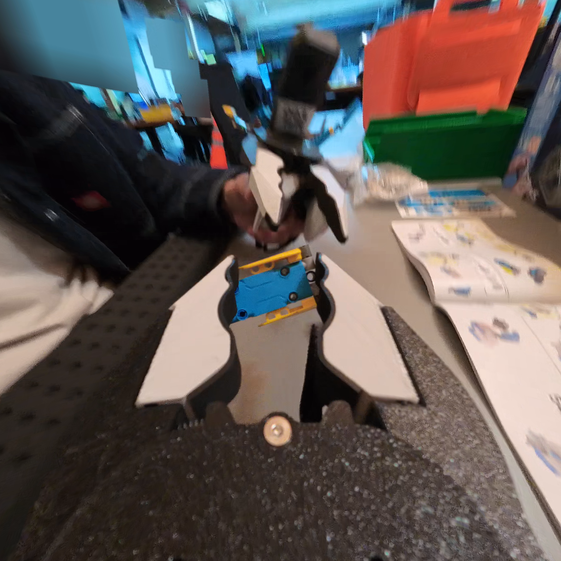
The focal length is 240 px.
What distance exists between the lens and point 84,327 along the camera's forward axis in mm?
244

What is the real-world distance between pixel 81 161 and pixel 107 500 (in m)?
0.362

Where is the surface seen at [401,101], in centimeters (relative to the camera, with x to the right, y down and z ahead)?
(31.4, -46.7, 61.3)

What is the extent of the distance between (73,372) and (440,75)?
0.864 meters

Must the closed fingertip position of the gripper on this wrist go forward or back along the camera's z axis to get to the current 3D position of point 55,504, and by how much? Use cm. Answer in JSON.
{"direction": "back", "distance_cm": 10.8}

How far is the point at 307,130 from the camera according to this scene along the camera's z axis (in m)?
0.259

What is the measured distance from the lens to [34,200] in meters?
0.257

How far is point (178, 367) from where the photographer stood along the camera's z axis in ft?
0.229

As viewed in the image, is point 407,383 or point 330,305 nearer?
point 407,383

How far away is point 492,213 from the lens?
0.385 metres

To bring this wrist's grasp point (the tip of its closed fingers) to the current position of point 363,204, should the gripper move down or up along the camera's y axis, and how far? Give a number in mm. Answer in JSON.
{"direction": "up", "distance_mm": 132}

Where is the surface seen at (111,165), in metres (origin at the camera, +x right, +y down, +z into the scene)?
(-0.219, -0.149, 0.305)

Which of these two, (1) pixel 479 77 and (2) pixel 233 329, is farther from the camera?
(1) pixel 479 77

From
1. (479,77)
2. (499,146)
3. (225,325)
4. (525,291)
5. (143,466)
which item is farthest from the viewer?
(479,77)

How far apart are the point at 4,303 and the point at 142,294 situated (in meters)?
0.142

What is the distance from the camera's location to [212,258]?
34.8 centimetres

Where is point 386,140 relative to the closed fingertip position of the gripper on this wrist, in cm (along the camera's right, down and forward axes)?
(21.3, -26.4, 31.8)

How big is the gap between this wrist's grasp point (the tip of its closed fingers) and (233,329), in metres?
0.131

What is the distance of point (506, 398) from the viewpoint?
171 mm

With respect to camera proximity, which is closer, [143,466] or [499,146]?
[143,466]

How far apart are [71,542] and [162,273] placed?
0.300 meters

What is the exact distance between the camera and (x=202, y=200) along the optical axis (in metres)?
0.367

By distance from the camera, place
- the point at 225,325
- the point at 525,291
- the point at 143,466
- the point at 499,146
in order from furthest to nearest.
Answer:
the point at 499,146 > the point at 525,291 > the point at 225,325 > the point at 143,466

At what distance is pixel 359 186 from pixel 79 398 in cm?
50.1

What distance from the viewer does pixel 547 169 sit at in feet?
1.186

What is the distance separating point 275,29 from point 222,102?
5.511m

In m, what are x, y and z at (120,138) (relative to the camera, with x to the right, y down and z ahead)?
(-0.233, -0.206, 0.342)
